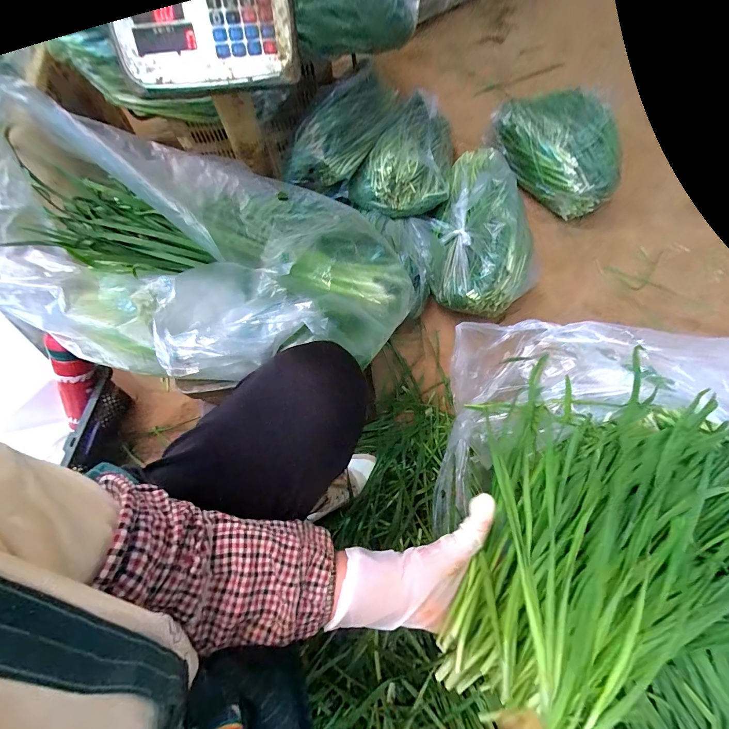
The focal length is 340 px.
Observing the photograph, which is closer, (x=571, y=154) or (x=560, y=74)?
(x=571, y=154)

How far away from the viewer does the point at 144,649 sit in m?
0.20

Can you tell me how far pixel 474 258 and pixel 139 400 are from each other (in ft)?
2.80

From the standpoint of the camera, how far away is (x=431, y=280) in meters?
0.81

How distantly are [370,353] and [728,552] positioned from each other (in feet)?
1.30

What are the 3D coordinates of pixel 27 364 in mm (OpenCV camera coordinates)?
(-933, -1, 942)

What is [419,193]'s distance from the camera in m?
0.91

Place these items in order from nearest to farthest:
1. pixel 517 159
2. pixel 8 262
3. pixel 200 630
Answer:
1. pixel 200 630
2. pixel 8 262
3. pixel 517 159

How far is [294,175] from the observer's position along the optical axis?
0.89 metres

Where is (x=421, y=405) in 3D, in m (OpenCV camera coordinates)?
(0.126, 0.091, 0.760)

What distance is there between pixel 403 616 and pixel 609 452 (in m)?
0.28

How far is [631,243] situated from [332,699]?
1.18 meters

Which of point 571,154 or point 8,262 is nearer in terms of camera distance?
point 8,262

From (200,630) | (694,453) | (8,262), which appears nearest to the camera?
(200,630)

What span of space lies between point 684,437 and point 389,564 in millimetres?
335

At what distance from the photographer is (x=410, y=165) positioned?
0.85m

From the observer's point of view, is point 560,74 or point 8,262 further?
point 560,74

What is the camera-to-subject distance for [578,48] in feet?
3.82

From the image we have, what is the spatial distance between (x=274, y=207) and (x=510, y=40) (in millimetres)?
1574

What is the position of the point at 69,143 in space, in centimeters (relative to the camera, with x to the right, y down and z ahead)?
(-36.4, -27.3, 42.0)

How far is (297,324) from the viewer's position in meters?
0.33

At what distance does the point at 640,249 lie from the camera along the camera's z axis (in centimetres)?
89.8

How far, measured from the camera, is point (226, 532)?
0.28 meters
